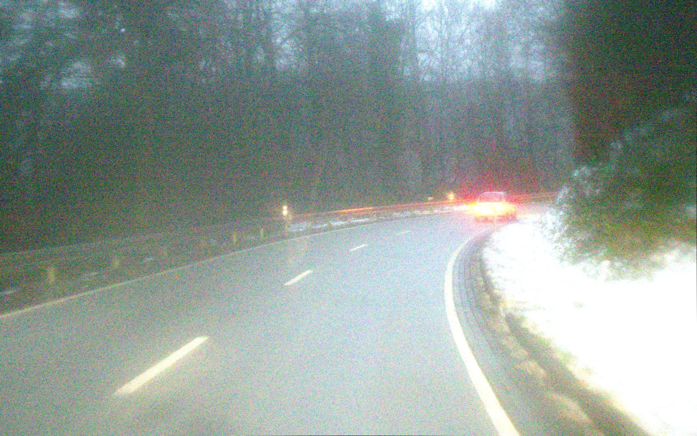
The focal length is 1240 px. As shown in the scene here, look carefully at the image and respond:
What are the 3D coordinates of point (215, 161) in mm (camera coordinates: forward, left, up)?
(50932, 5351, 2118)

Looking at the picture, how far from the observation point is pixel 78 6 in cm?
3318

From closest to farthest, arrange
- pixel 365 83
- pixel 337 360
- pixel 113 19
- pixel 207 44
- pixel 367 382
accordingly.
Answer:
pixel 367 382 → pixel 337 360 → pixel 113 19 → pixel 207 44 → pixel 365 83

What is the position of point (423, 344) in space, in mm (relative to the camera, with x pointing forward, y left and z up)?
(13386, -828, -1402)

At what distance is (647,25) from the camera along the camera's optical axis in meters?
31.8

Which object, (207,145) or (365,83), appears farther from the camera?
(365,83)

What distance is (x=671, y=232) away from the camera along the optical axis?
1904cm

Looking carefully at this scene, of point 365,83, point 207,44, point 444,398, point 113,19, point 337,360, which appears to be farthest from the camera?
point 365,83

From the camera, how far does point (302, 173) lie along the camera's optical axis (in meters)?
58.7

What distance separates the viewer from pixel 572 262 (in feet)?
89.9

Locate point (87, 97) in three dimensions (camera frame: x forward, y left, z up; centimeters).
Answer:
(3248, 675, 301)

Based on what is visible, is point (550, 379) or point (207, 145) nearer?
point (550, 379)

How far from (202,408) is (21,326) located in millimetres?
6664

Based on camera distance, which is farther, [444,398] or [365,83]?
[365,83]

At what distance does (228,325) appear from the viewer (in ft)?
51.2

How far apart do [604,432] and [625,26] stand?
2518cm

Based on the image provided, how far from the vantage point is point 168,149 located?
41.8 m

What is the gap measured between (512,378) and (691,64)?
18216mm

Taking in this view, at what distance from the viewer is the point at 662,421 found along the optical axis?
8039mm

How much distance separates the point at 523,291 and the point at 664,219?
2.81 metres

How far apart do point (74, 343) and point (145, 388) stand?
11.0ft

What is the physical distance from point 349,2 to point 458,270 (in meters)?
34.6

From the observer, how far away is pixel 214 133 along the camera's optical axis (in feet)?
167
